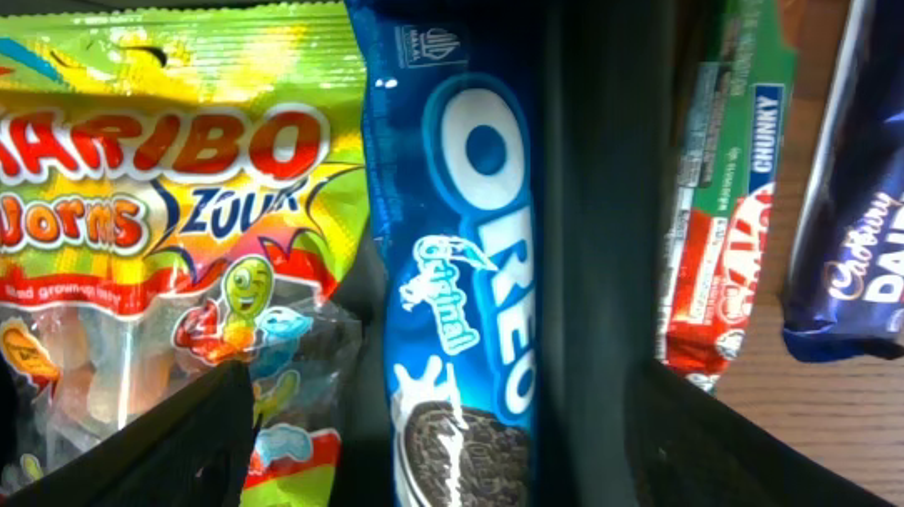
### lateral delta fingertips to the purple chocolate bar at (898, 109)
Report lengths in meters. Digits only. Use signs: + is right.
0.127

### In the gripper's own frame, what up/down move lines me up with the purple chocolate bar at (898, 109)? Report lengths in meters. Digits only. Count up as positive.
0.034

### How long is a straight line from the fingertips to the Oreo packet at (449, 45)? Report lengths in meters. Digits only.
0.080

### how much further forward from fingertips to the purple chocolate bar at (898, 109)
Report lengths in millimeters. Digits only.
73

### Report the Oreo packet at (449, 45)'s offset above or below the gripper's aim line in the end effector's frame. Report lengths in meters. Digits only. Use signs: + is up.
0.052

